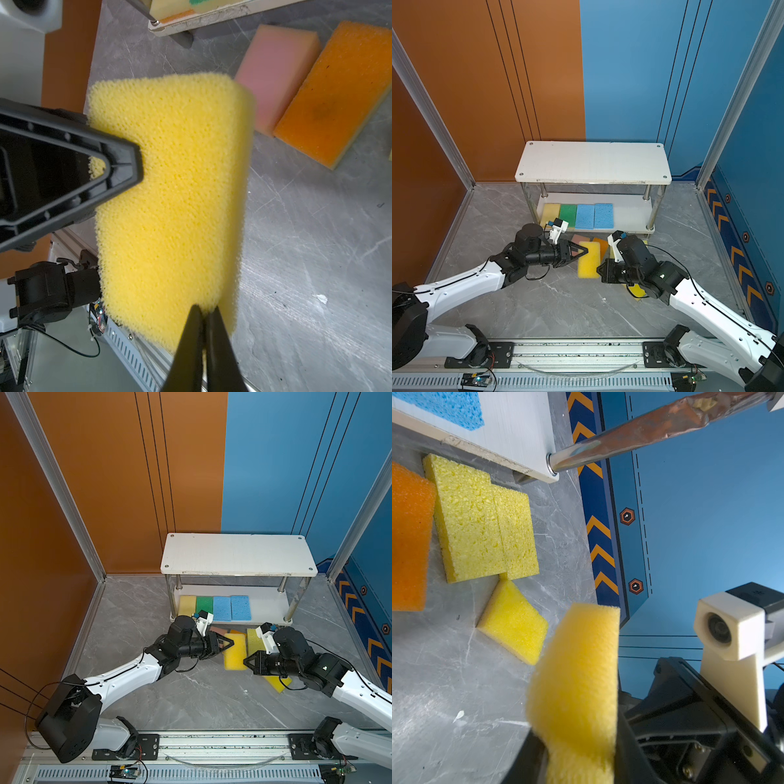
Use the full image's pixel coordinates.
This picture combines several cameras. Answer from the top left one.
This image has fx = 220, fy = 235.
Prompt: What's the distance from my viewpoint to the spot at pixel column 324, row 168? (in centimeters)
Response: 22.0 cm

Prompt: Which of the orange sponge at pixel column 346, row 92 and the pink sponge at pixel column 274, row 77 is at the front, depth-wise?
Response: The orange sponge

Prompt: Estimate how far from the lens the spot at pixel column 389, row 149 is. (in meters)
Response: 0.188 m

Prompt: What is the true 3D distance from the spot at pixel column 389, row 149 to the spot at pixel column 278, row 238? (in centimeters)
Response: 13.0 cm

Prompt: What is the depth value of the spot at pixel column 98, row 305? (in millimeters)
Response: 471 mm

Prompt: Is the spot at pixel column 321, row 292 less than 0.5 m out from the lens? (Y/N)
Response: Y

